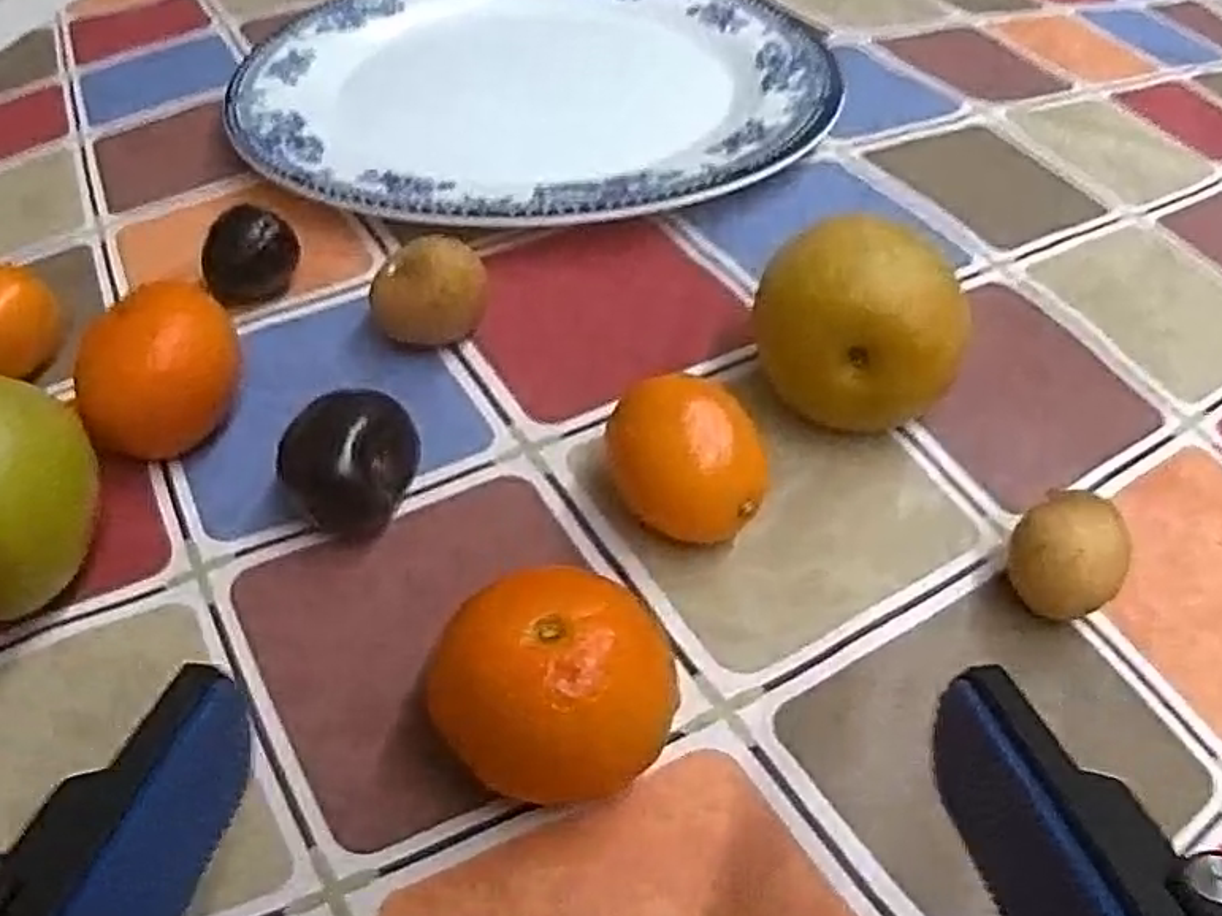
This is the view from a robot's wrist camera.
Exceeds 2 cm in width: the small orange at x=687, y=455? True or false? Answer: True.
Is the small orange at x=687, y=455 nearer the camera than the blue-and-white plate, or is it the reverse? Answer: The small orange.
